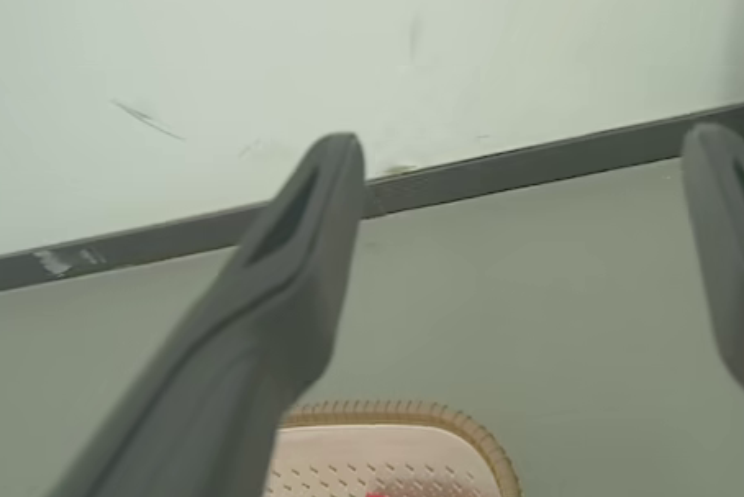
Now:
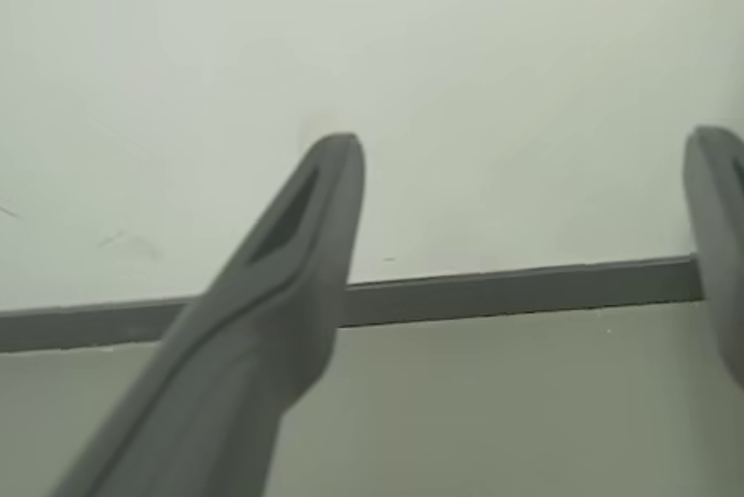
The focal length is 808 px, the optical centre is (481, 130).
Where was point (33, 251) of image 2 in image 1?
[187, 164]
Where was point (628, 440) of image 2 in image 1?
[692, 252]
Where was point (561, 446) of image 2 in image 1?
[638, 264]
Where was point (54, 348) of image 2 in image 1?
[207, 251]
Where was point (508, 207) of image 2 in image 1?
[574, 77]
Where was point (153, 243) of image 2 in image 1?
[285, 145]
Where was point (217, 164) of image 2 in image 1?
[334, 68]
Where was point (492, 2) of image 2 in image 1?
out of view
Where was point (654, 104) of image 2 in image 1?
out of view
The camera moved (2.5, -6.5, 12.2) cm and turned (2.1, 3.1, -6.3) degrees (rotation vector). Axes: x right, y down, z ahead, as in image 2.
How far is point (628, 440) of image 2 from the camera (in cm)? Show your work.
Match in image 1: (692, 252)
Lens distortion: small
Corrected for the turn = (692, 252) rotated by (-2.1, -3.1, 6.3) degrees = (631, 301)
Parallax in y = 301 − 440 = -139 px
Pixels from centre = 301 − 130 = 171 px
Depth = (focal length × move down − pixels from centre × move ahead) ÷ parallax = (808 × (-6.5) − 171 × 12.2) ÷ (-139) = (-5252 − 2086.2) ÷ (-139) = -7338.2 ÷ (-139) = 52.8 cm
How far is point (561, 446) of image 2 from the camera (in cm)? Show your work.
Match in image 1: (638, 264)
Lens distortion: small
Corrected for the turn = (638, 264) rotated by (-2.1, -3.1, 6.3) degrees = (577, 307)
Parallax in y = 307 − 446 = -139 px
Pixels from centre = 307 − 130 = 177 px
Depth = (focal length × move down − pixels from centre × move ahead) ÷ parallax = (808 × (-6.5) − 177 × 12.2) ÷ (-139) = (-5252 − 2159.4) ÷ (-139) = -7411.4 ÷ (-139) = 53.3 cm
